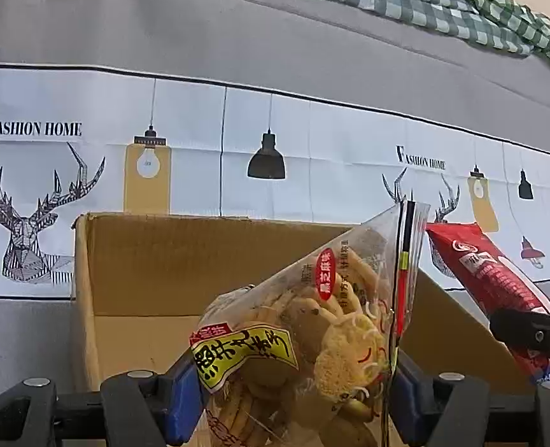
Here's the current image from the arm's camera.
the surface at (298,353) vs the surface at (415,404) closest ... surface at (415,404)
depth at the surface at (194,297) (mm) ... 430
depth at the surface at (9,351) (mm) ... 357
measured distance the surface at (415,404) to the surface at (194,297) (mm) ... 350
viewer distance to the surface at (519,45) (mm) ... 947
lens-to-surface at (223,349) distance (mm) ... 133
